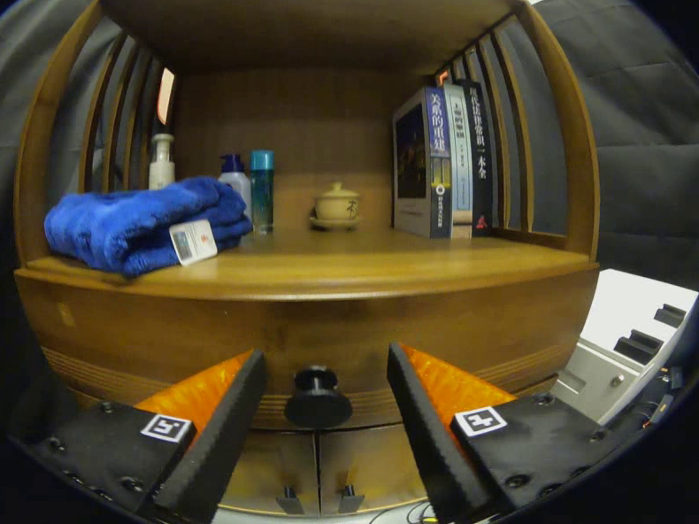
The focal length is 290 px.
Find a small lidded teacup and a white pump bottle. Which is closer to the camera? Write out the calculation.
Small lidded teacup: at (336, 205), depth ≈ 45.4 cm
White pump bottle: at (161, 161), depth ≈ 40.4 cm
Compare the depths: 40.4 < 45.4
Answer: white pump bottle
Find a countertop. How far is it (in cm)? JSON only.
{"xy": [370, 265], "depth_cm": 22.4}
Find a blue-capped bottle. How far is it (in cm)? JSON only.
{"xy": [234, 177], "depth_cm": 44.1}
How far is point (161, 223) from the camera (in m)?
0.191
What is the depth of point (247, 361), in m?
0.134
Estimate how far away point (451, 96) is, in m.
0.350
